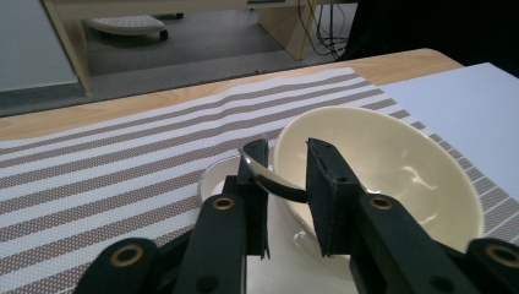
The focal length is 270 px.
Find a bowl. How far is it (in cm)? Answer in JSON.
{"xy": [404, 168], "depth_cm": 19.3}
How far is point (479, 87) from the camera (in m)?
0.387
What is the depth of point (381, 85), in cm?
38.2
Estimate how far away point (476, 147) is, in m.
0.289
